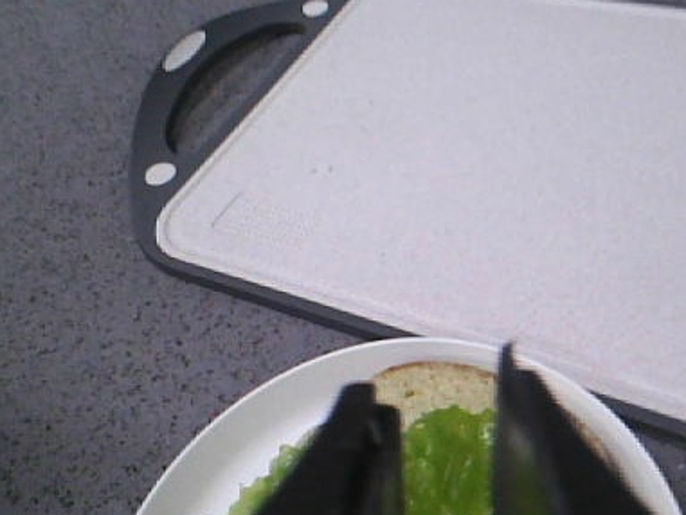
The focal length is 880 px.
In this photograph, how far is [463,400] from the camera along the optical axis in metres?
0.309

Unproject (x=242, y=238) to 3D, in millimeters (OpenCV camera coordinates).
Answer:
(-46, -9, 412)

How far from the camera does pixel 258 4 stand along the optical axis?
1.857 feet

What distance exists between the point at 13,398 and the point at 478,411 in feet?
0.657

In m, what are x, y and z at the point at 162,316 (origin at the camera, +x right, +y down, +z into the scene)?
(-0.078, 0.025, 0.402)

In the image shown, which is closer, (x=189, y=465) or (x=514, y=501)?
(x=514, y=501)

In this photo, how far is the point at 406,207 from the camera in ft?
1.319

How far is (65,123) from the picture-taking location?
0.520 metres

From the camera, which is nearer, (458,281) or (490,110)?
(458,281)

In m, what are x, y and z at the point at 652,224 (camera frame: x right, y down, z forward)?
(0.129, -0.014, 0.361)

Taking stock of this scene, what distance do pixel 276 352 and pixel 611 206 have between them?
0.155 m

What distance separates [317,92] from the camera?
0.476 meters

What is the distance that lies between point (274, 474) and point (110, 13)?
0.398 meters

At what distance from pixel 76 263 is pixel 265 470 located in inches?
6.40

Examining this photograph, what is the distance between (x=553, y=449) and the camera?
3.59 inches

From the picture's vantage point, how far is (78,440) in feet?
1.203

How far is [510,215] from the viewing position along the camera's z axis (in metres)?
0.384

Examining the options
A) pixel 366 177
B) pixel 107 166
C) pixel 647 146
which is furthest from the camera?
pixel 107 166

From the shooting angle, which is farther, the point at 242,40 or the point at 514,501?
the point at 242,40

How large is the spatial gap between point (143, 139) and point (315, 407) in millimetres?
203

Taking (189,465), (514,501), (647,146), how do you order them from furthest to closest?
1. (647,146)
2. (189,465)
3. (514,501)

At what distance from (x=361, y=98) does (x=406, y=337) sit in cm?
16.2

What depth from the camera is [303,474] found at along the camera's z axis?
0.091 m
